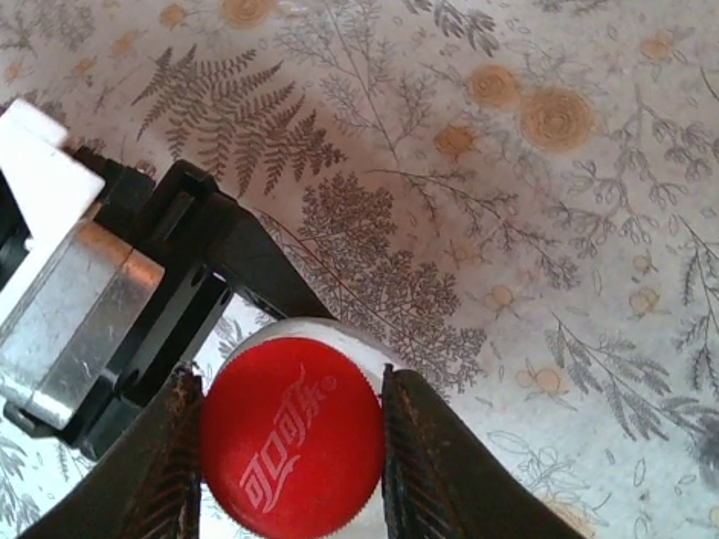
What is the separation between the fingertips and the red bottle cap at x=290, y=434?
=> 0.7 cm
